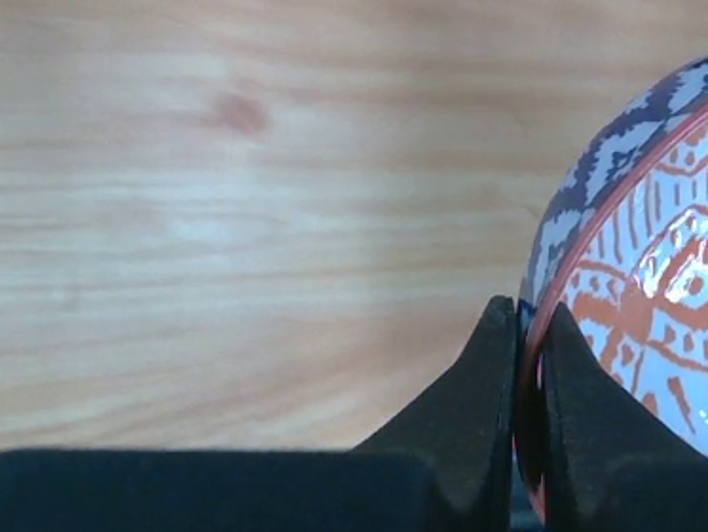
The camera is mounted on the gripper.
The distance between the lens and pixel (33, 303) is 271 mm.
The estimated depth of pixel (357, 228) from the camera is 270 mm.
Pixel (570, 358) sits 110 mm from the camera.
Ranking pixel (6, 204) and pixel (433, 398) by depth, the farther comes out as pixel (6, 204).
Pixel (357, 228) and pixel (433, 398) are 173 mm apart.
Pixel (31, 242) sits 268 mm from the camera.
